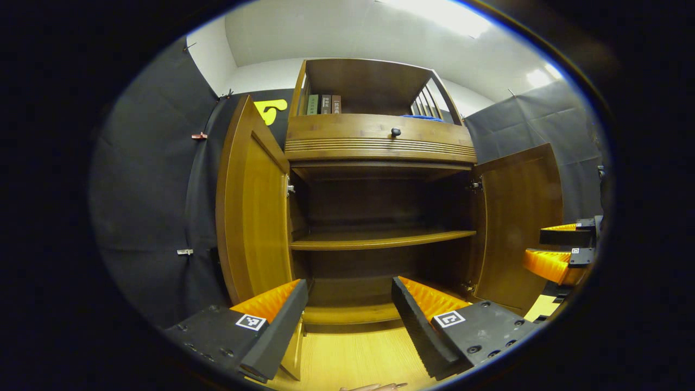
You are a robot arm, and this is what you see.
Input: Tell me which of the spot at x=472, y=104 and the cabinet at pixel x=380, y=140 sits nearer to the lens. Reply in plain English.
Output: The cabinet at pixel x=380, y=140 is nearer.
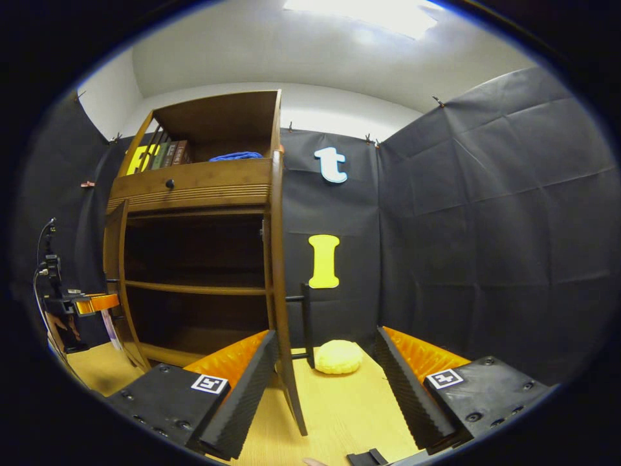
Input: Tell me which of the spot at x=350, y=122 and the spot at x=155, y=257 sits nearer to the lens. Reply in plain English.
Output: The spot at x=155, y=257 is nearer.
